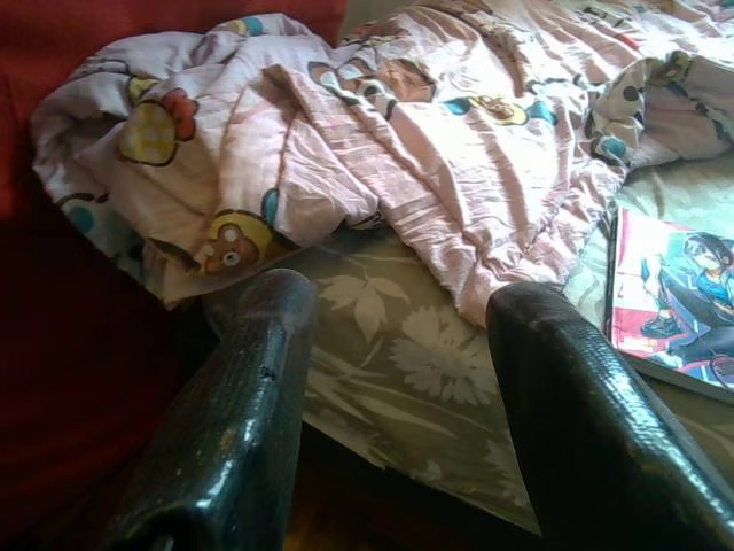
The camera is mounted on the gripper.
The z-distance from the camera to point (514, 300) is 8.8 cm.
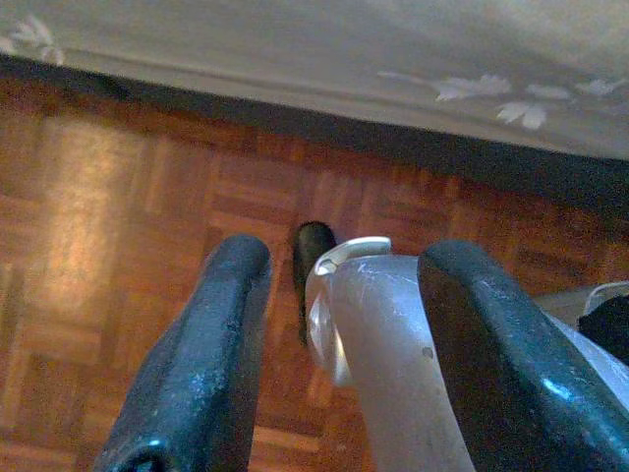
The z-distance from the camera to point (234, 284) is 7.3 cm.
